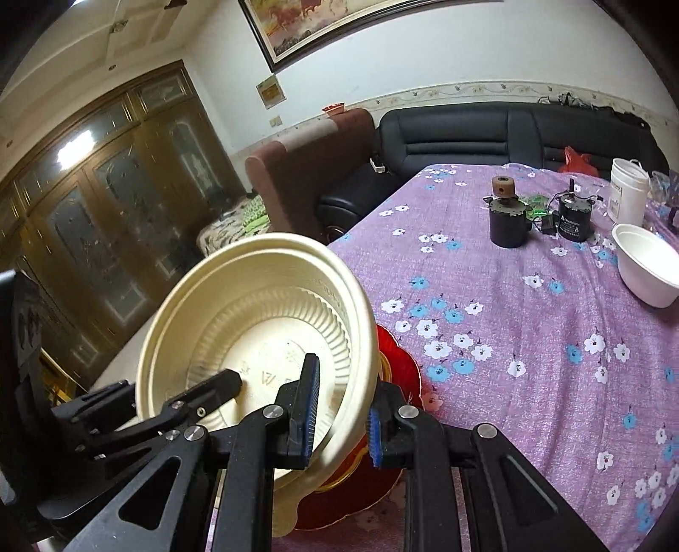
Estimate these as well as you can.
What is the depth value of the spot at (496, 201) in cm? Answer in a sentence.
The spot at (496, 201) lies at roughly 30.8 cm from the camera.

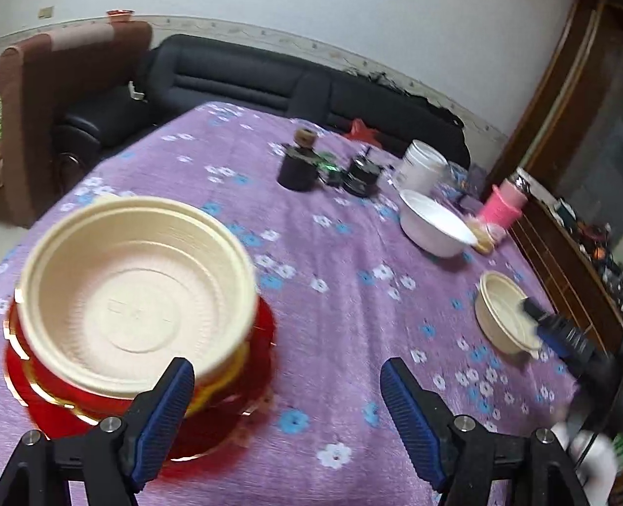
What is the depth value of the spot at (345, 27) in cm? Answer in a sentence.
The spot at (345, 27) lies at roughly 137.1 cm from the camera.

